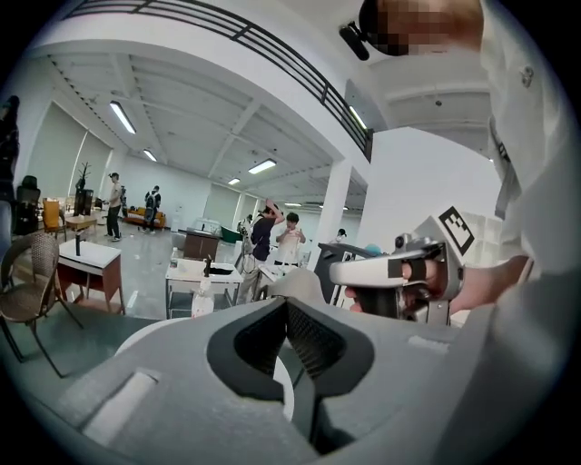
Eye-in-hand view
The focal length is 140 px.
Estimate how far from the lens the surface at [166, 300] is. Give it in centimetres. 89.2
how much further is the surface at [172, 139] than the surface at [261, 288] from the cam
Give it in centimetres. 167.8
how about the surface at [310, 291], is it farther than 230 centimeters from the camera nope
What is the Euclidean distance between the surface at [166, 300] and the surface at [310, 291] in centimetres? 126.1
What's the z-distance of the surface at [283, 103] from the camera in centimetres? 117.3
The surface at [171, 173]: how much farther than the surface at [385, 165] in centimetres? 209.5
